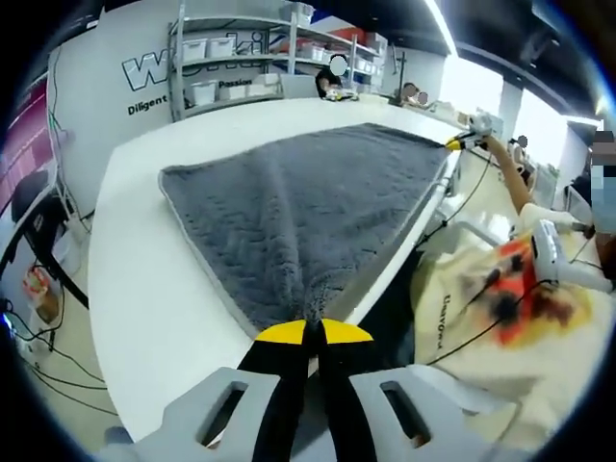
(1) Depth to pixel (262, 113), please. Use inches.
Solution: 30.4
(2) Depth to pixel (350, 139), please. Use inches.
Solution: 17.3
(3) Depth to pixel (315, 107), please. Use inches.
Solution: 37.4
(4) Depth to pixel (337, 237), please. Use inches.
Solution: 6.9
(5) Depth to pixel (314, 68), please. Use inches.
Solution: 115.6
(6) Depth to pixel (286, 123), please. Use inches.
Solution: 23.5
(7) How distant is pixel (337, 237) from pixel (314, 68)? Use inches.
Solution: 160.9
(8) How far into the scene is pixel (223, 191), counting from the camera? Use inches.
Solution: 8.6
